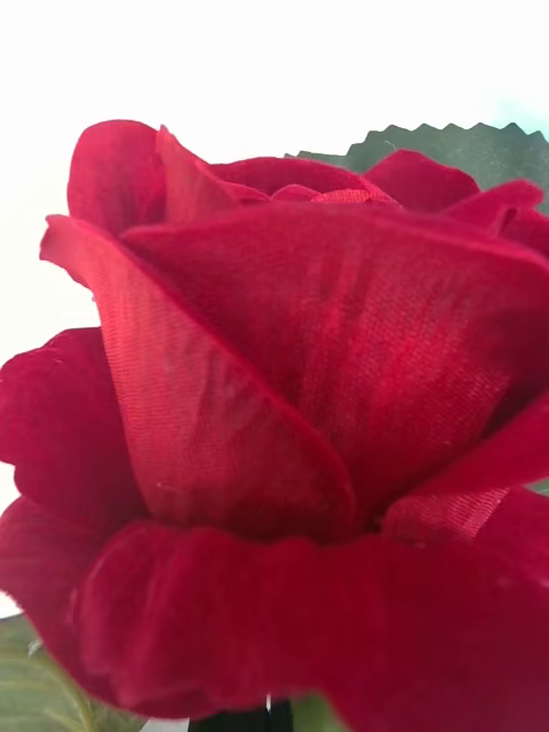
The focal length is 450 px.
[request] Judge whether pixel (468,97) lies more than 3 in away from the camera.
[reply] yes
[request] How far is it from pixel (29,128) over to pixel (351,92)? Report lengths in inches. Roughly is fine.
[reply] 3
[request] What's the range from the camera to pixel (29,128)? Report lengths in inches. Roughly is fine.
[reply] 3
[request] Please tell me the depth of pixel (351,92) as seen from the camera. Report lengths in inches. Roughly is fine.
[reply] 4
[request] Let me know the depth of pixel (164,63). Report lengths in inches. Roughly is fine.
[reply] 4
